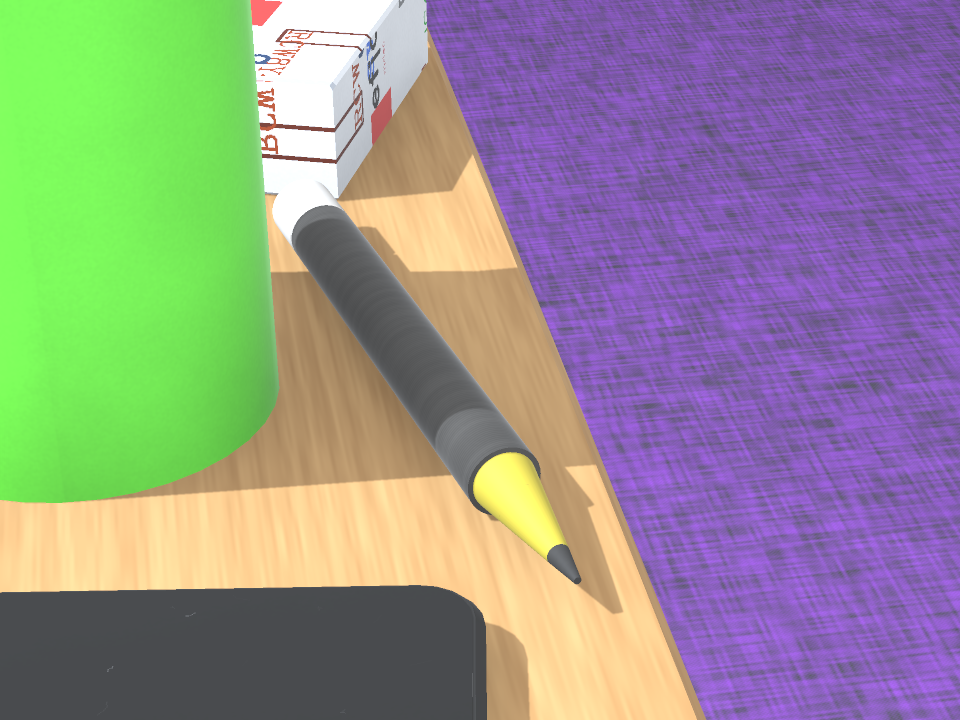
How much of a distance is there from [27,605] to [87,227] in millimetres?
61

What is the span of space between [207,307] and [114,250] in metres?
0.023

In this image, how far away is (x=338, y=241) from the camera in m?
0.432

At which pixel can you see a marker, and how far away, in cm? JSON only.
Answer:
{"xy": [422, 370], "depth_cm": 38.9}

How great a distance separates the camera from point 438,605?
33.5 cm

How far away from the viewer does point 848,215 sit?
219.9 centimetres

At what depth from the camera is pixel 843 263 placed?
2.109m

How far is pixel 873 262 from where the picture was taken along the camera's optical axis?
6.923 feet

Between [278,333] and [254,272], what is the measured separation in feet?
0.146

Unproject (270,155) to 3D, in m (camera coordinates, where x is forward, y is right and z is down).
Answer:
(0.476, -0.045, -0.044)

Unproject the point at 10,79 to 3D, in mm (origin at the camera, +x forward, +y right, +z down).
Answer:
(338, -72, -43)

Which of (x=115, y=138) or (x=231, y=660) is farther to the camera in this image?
(x=115, y=138)

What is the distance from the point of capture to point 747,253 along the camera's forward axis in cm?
213.1

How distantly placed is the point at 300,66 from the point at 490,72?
2.083m

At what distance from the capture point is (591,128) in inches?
94.35

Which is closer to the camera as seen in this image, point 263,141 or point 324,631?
point 324,631

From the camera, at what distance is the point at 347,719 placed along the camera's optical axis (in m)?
0.312

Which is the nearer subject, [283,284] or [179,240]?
[179,240]
